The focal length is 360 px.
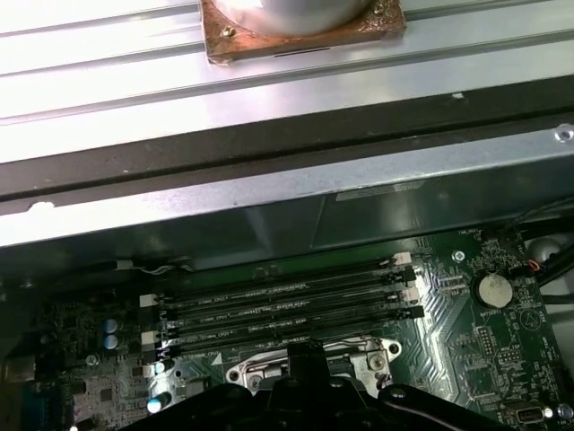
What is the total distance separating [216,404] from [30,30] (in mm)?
336

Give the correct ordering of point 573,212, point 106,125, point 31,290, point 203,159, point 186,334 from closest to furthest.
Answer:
point 203,159, point 31,290, point 186,334, point 573,212, point 106,125

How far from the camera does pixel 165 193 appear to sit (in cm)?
7.6

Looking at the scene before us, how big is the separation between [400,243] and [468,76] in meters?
0.151

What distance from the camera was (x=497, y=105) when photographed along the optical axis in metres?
0.079

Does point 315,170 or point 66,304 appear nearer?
point 315,170

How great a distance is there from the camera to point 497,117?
7.8 cm

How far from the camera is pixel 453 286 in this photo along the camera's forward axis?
21.6 cm

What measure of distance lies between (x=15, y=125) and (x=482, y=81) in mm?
359

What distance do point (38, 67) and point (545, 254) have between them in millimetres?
398

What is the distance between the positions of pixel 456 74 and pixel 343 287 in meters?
0.190

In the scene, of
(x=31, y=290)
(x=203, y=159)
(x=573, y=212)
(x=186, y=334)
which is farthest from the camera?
(x=573, y=212)

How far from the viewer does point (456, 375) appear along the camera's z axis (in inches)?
8.02

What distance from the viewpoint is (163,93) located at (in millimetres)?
273

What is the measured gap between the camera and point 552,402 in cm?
20.0

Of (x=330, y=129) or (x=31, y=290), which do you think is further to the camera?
(x=31, y=290)

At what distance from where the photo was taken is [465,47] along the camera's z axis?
27.7 centimetres

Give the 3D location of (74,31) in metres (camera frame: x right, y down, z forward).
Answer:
(-0.171, -0.153, 0.287)

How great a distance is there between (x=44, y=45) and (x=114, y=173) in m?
0.293

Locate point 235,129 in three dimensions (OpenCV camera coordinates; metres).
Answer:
(-0.011, -0.019, 0.077)

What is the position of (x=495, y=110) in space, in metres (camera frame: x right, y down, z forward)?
(0.047, -0.024, 0.078)

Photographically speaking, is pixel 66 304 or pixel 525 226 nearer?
pixel 66 304

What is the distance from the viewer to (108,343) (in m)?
0.203
